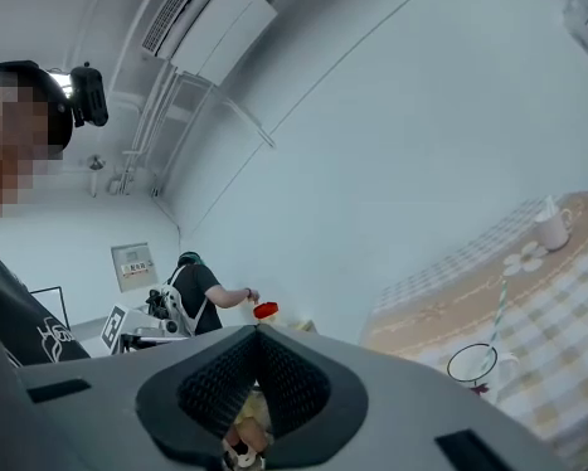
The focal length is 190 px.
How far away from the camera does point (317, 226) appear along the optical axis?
1.352 m

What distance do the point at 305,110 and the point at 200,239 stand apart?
1762 millimetres

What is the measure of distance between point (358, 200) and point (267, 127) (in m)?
0.945

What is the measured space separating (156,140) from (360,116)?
2.162m

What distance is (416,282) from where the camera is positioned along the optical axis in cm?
87.4

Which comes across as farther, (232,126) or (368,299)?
(232,126)

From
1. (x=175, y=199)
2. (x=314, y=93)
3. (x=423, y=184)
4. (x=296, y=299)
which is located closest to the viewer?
(x=423, y=184)

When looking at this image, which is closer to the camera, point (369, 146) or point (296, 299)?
point (369, 146)

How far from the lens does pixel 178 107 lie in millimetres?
1604

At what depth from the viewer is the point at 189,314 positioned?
112.5 cm

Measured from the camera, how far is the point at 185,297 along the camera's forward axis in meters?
1.137

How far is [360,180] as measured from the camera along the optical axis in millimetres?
1168

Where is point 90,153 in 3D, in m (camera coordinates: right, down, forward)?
(-2.087, -0.883, 1.199)

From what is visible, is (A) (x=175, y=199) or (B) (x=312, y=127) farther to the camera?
(A) (x=175, y=199)

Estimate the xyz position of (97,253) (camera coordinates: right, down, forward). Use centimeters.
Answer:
(-212.5, 21.9, 141.8)

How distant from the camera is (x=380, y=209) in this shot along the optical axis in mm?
1132

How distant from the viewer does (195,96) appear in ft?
5.506

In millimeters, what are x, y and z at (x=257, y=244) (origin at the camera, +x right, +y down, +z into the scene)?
(-319, 84, 1652)

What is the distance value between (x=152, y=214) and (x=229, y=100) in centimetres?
181.9

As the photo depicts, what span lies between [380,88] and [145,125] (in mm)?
2188

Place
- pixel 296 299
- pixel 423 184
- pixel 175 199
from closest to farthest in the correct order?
pixel 423 184, pixel 296 299, pixel 175 199

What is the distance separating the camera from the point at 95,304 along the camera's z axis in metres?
1.205

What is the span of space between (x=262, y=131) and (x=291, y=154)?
14.23 inches
